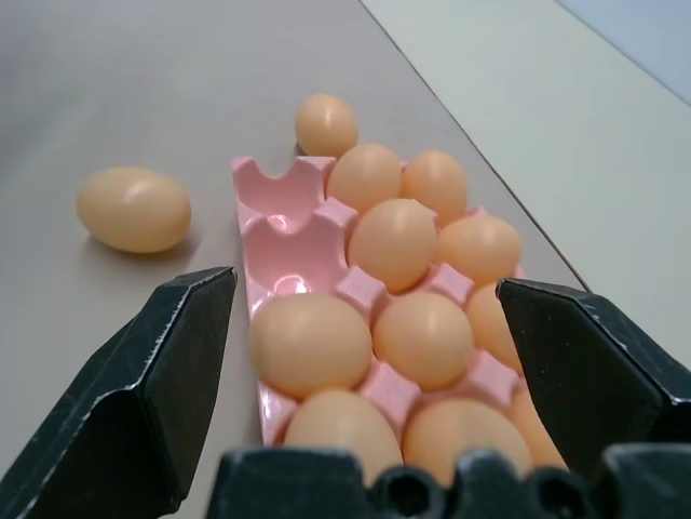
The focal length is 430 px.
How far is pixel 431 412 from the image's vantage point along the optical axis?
14.9 centimetres

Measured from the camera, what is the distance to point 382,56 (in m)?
0.409

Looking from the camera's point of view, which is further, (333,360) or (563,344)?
(333,360)

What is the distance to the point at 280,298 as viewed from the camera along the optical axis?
0.156 m

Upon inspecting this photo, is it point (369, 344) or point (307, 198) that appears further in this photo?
point (307, 198)

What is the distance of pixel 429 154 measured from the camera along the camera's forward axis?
24.4 centimetres

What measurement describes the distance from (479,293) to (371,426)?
0.084 meters

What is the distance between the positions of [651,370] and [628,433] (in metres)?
0.010

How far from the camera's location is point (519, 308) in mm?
92

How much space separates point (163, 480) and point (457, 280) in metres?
0.154

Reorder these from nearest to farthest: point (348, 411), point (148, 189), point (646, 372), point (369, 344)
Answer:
1. point (646, 372)
2. point (348, 411)
3. point (369, 344)
4. point (148, 189)

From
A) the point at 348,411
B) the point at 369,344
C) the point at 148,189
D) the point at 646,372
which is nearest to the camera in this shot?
the point at 646,372

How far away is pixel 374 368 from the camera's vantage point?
0.516ft

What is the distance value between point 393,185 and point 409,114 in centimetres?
15.2

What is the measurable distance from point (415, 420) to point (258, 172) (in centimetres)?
14.6

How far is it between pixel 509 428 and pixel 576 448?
73mm

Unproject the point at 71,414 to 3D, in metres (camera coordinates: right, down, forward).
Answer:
(-0.034, 0.020, 0.054)

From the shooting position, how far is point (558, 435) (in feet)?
0.259

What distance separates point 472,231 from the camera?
0.205 meters

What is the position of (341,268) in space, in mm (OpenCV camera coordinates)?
(0, 5, 196)

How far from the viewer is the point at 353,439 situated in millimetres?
126

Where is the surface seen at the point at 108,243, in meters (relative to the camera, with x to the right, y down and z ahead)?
(-0.102, -0.006, 0.186)

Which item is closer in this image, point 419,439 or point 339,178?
point 419,439
